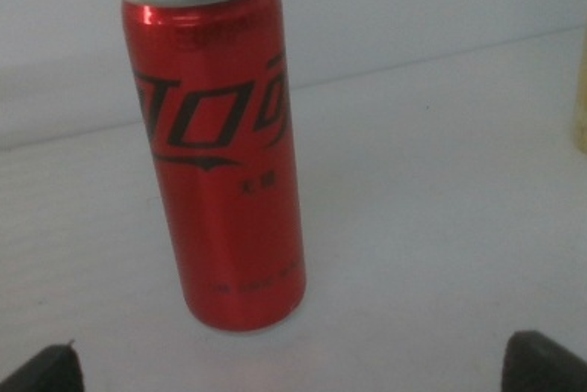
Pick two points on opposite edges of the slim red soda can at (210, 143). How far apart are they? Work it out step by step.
Actual size ≈ 5.1 cm
Edge pixels: (151, 152), (291, 132)
Apparent size = sqrt((291 - 151)^2 + (152 - 132)^2) = 141 px
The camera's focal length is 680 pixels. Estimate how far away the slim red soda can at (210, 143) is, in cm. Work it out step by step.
Depth = focal length * actual size / apparent size = 680 * 5.1 / 141 = 24.6 cm
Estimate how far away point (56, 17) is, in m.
0.459
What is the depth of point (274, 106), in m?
0.236
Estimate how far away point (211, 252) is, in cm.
26.7
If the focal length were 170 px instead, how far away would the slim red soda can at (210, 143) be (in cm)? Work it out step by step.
Depth = focal length * actual size / apparent size = 170 * 5.1 / 141 = 6.1 cm
